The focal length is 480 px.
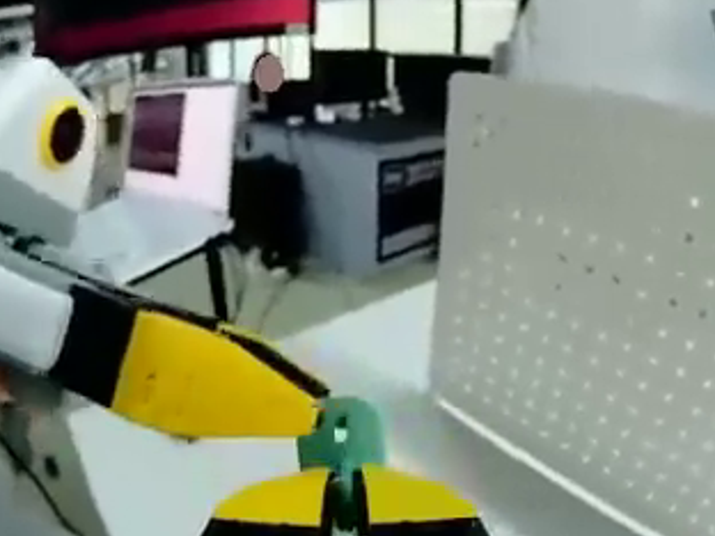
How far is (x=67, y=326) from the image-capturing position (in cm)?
10.9

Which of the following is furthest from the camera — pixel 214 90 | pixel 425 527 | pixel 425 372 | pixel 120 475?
pixel 214 90

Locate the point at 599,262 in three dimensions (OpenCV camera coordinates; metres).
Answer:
(0.191, -0.003, 0.352)

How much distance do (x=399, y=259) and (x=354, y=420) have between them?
257.8 cm

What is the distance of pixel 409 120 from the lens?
3.072m

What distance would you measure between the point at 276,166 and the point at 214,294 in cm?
183.7

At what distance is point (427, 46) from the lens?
392.1cm

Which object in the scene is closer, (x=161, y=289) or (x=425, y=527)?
(x=425, y=527)

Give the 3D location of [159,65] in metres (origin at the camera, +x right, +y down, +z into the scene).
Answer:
(-1.630, -1.659, 3.519)

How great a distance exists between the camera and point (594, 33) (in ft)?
7.208

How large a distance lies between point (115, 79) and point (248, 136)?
1834 mm

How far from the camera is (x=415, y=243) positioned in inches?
107.85

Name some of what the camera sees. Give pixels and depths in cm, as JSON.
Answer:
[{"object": "small green hook", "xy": [340, 438], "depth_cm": 12.9}]

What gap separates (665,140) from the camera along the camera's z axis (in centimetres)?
28.2

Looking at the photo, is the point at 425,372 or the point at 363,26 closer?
the point at 425,372

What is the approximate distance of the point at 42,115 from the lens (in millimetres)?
141

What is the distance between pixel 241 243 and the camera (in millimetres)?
2901

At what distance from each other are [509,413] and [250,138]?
112.82 inches
